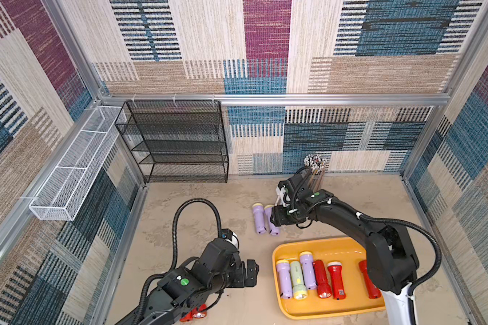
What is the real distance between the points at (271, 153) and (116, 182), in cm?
62.8
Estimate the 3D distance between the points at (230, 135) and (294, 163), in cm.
30.7
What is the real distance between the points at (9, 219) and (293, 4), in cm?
86.9
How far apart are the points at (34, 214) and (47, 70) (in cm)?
39.4
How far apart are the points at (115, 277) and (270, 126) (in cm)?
80.2
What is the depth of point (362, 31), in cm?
81.2
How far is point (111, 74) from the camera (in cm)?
89.6
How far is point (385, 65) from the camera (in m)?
0.891
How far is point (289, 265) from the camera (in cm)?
92.5
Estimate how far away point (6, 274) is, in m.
0.612
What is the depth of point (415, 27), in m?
0.803
